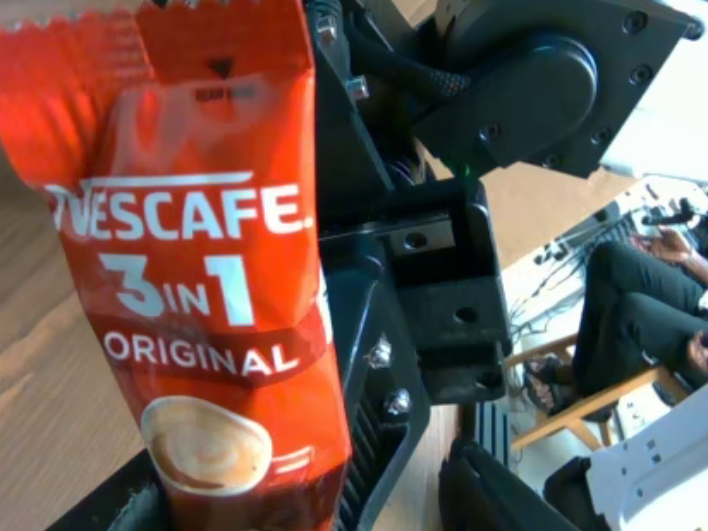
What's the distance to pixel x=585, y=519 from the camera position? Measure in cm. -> Around 42.1 cm.
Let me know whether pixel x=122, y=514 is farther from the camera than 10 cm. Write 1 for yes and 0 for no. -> 0
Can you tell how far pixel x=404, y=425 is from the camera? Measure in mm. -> Around 158 mm.
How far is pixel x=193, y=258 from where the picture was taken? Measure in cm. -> Around 6.0 cm.
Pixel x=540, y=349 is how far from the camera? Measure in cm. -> Around 217.5 cm.
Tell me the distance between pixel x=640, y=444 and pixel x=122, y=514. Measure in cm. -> Around 41.7 cm.
